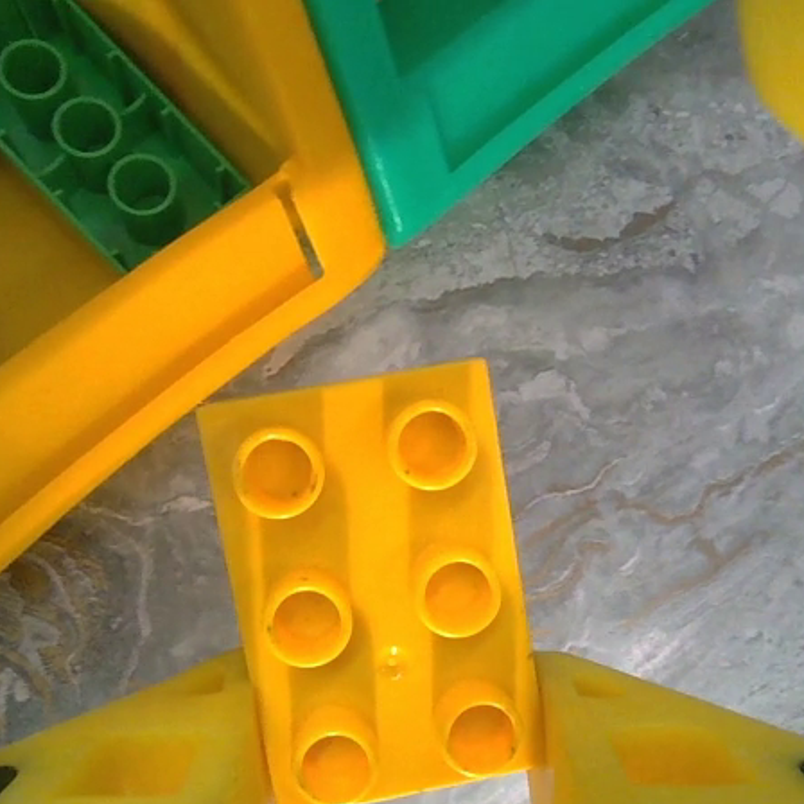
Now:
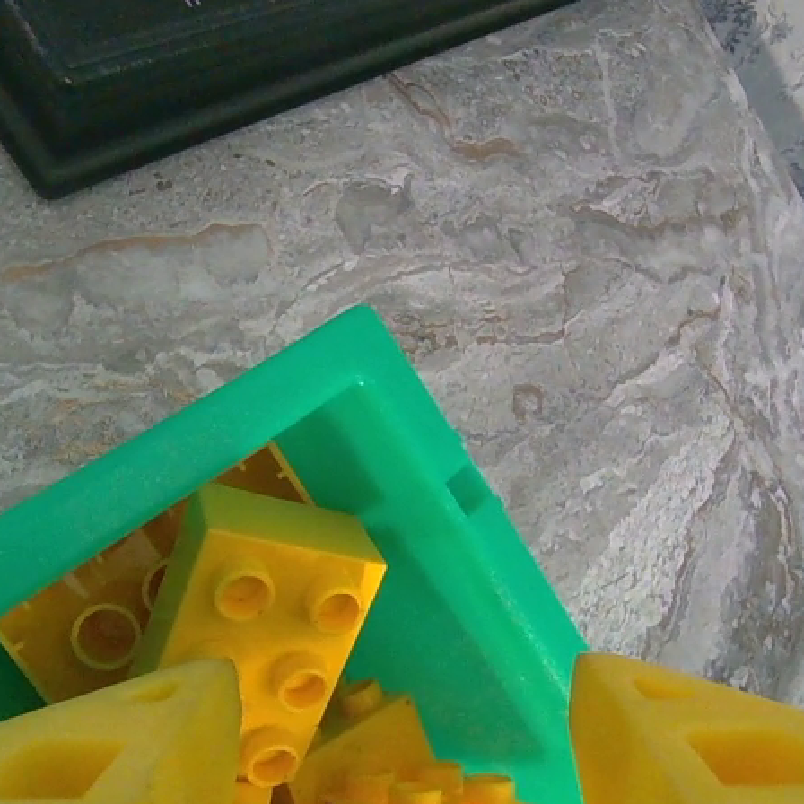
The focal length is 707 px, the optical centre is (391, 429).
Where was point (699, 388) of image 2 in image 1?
out of view
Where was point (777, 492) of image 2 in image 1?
out of view
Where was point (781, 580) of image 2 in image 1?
out of view
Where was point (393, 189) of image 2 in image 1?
out of view
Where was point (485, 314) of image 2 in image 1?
out of view
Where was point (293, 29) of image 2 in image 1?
out of view
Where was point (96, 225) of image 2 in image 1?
out of view
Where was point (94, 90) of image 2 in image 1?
out of view
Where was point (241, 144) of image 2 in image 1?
out of view
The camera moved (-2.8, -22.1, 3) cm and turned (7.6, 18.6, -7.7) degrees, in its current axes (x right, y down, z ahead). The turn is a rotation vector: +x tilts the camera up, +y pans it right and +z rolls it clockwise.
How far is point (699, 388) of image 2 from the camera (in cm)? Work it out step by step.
In image 1: out of view, so can't triangulate
Depth ~ 28.0 cm
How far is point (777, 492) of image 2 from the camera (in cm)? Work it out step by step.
In image 1: out of view, so can't triangulate
Depth ~ 29.2 cm
